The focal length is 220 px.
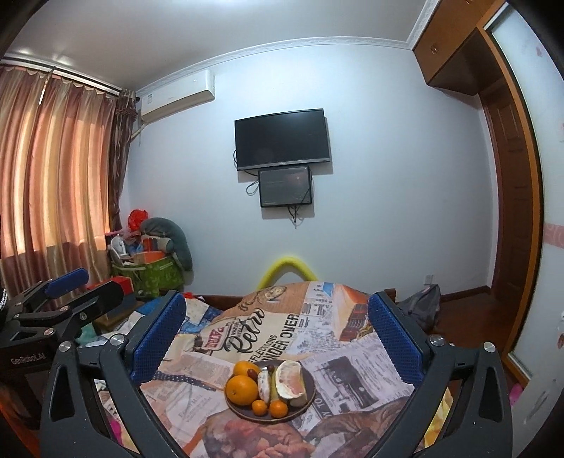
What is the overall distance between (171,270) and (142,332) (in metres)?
1.906

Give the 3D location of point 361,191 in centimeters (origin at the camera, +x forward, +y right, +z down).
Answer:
(157.7, 66.1, -32.5)

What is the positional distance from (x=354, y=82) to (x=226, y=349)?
201.5 centimetres

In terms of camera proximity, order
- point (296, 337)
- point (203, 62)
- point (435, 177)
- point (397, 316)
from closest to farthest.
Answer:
point (397, 316), point (296, 337), point (435, 177), point (203, 62)

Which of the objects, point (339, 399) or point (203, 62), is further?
point (203, 62)

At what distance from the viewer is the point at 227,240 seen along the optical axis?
1829 mm

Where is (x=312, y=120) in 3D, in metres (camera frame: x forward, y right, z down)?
(1.497, 0.280, -0.870)

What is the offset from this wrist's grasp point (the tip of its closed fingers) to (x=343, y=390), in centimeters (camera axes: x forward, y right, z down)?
(23.1, 14.3, 29.8)

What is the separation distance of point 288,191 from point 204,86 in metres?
1.227

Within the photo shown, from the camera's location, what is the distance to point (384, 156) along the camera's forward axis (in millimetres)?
1497

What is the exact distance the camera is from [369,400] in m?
0.326

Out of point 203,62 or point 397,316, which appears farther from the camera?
point 203,62

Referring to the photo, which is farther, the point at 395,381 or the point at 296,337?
the point at 296,337

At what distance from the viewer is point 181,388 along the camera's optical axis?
37.1 centimetres

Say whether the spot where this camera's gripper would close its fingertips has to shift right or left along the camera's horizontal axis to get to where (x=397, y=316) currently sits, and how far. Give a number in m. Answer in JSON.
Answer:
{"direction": "right", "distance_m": 0.061}

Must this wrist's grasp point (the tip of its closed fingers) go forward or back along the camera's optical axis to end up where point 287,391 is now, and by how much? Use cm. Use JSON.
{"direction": "forward", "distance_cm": 20.0}

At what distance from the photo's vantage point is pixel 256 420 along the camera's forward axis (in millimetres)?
292

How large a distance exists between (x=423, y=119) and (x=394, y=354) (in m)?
2.051

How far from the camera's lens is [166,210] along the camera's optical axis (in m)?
1.907

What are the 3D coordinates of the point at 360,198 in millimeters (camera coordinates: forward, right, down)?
(1586, 653, -276)

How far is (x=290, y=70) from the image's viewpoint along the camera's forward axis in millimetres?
1518

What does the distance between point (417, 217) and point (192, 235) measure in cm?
194.7

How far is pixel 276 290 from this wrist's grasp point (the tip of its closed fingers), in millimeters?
828

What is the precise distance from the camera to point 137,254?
1530 millimetres

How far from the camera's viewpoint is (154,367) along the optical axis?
7.7 centimetres

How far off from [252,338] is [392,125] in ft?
5.843

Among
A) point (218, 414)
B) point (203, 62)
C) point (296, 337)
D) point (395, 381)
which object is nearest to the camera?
point (218, 414)
